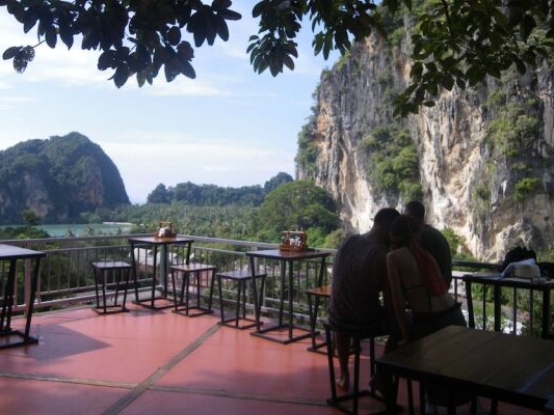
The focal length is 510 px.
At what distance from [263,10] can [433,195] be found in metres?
36.6

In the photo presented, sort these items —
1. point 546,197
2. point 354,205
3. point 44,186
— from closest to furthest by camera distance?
point 546,197, point 354,205, point 44,186

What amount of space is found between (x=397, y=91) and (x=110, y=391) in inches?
1626

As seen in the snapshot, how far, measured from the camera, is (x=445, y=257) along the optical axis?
11.0ft

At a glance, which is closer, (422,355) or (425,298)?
(422,355)

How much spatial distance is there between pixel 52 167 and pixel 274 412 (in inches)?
3073

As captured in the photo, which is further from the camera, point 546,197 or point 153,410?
point 546,197

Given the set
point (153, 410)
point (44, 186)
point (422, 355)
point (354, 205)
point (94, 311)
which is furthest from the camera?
point (44, 186)

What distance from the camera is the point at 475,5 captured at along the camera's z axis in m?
3.25

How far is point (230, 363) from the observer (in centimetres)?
424

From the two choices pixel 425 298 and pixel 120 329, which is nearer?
pixel 425 298

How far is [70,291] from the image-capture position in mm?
6178

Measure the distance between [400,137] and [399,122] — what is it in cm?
168

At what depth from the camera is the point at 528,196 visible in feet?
98.7

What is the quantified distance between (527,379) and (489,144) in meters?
32.8

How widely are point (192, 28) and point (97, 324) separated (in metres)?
4.44

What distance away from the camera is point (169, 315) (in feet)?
19.4

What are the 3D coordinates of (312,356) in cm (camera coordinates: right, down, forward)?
(31, 130, 444)

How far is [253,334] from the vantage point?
16.7ft

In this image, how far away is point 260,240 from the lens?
48.0 metres

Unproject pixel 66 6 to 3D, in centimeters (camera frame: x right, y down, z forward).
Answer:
(-75, -72, 183)

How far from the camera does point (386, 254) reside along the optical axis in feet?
9.97

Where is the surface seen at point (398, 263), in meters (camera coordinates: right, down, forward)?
(0.66, 0.30, 2.72)
